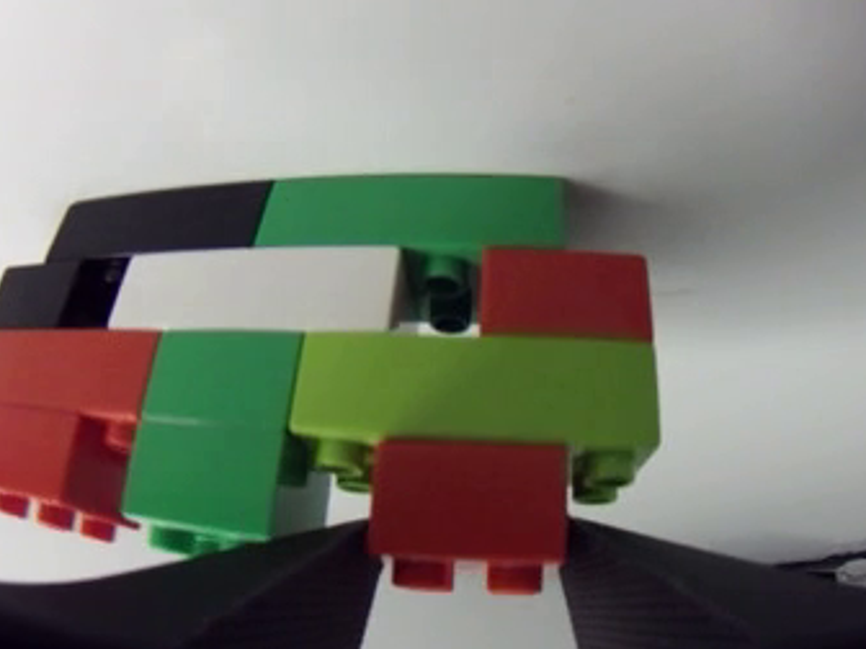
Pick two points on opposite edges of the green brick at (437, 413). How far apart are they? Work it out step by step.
Physical span ≈ 8.1 cm
Edges: (293, 408), (658, 423)
Apparent span = √((658 − 293)² + (423 − 408)²) = 365 px
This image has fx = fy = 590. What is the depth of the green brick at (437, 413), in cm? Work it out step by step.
Depth = focal length × physical span / apparent span = 590 × 8.1 / 365 = 13.1 cm
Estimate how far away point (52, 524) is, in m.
0.133
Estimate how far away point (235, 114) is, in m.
0.105
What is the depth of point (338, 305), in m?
0.134
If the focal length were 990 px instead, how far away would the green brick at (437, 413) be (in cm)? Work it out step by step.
Depth = focal length × physical span / apparent span = 990 × 8.1 / 365 = 22.0 cm
